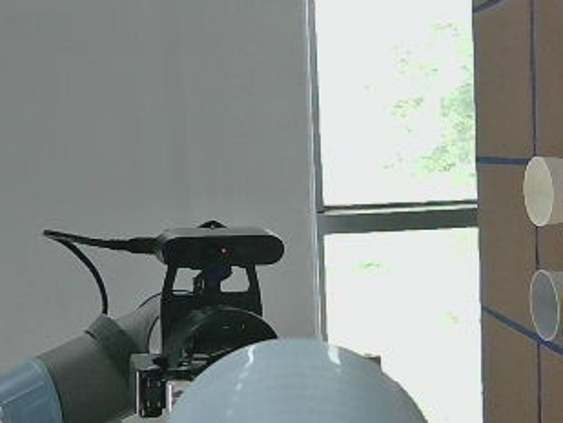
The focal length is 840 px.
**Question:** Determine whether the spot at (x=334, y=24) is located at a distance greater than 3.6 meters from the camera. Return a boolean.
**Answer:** false

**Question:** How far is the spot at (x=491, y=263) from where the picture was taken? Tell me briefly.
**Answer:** Roughly 1.35 meters.

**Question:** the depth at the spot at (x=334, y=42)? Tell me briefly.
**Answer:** Around 2.53 meters.

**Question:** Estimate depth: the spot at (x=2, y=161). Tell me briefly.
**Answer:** 2.31 meters from the camera.

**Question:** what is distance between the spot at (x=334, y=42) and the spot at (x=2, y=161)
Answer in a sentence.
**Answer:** I get 1.03 meters.

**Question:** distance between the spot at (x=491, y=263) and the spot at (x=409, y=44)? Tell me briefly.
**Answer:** About 1.34 meters apart.

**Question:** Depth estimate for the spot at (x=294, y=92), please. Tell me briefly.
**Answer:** Around 2.37 meters.

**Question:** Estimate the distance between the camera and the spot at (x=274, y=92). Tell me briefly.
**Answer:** Roughly 2.36 meters.

